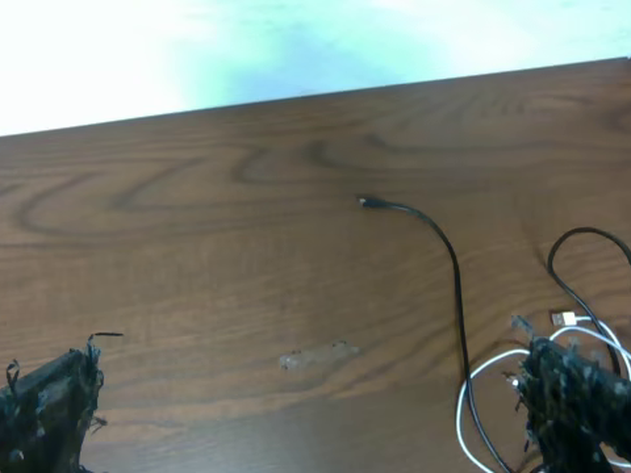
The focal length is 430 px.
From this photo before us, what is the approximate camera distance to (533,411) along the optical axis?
0.09 metres

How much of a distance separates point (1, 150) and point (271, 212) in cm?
32.1

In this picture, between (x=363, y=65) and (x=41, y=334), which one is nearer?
(x=41, y=334)

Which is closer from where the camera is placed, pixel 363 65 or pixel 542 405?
pixel 542 405

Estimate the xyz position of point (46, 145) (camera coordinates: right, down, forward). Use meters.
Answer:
(-0.314, -0.107, 0.480)

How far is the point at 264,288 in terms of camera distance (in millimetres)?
457

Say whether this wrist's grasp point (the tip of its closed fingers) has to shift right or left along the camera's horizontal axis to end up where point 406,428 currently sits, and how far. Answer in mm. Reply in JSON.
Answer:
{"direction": "right", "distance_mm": 95}

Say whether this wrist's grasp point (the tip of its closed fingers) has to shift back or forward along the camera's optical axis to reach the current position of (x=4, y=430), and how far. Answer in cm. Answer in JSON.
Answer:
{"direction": "back", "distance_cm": 2.9}

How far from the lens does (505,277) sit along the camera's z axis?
0.49 m

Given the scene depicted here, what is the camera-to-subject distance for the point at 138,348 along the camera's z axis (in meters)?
0.42

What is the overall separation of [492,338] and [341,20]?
36.8cm

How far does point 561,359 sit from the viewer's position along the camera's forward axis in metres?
0.08

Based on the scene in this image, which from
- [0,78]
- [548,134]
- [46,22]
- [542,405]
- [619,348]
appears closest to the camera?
[542,405]

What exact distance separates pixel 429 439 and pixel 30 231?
471mm

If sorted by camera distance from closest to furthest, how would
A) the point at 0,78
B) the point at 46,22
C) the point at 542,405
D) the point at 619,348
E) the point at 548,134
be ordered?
the point at 542,405 < the point at 46,22 < the point at 0,78 < the point at 619,348 < the point at 548,134

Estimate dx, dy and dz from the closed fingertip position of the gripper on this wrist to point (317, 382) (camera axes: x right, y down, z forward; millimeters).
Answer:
(6, 114, 338)

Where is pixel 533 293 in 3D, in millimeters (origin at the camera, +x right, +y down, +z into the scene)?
(242, 64, 485)

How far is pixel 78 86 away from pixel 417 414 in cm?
48.8

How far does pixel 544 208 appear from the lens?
52.1cm

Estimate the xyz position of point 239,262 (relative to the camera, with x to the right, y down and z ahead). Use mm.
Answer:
(-83, 28, 463)

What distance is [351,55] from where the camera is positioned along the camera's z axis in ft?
1.58

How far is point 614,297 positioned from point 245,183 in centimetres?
44.0

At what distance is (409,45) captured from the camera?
48.8cm

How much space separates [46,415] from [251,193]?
1.381ft

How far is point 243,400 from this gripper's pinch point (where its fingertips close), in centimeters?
35.6

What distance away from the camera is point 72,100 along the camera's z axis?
0.45 meters

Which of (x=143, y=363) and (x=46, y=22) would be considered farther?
(x=143, y=363)
